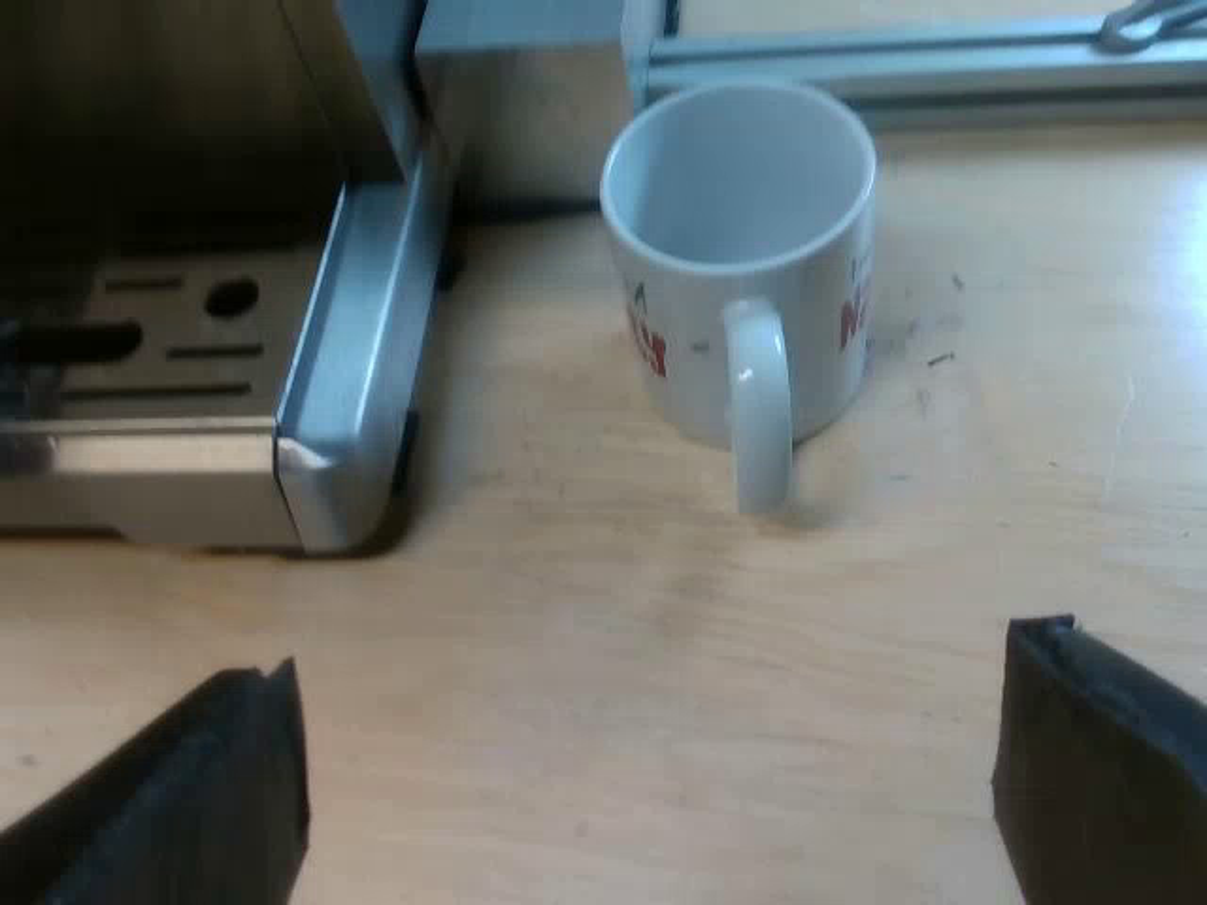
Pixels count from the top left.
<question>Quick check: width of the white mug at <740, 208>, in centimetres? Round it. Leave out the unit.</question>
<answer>8</answer>
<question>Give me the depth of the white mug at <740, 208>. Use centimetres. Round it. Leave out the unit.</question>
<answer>40</answer>
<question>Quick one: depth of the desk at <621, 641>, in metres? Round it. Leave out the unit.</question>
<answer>0.37</answer>
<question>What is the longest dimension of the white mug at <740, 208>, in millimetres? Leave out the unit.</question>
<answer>119</answer>
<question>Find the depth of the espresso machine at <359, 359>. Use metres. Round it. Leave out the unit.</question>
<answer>0.38</answer>
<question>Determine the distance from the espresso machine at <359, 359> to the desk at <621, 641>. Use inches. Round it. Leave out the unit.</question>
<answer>5</answer>
